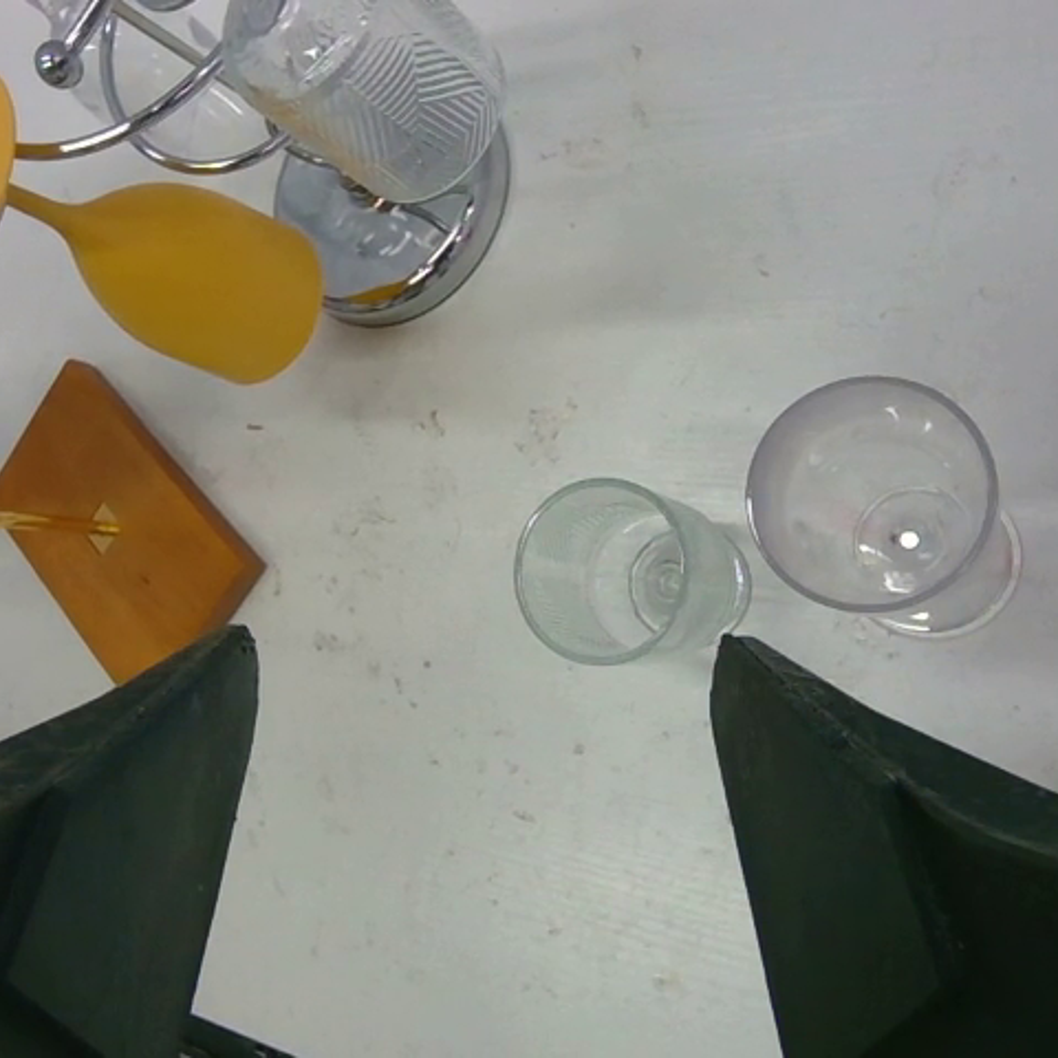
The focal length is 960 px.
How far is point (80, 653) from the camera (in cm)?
62.6
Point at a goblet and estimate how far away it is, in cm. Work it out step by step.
Position in the image: (880, 523)
Opposite edges: (850, 612), (933, 391)
Apparent size = √((933 - 850)² + (612 - 391)²) = 236 px
True size ≈ 5.2 cm
Distance from the camera = focal length × true size / apparent size = 960 × 5.2 / 236 = 21.2 cm
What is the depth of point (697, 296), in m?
0.456
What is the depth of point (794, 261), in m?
0.437
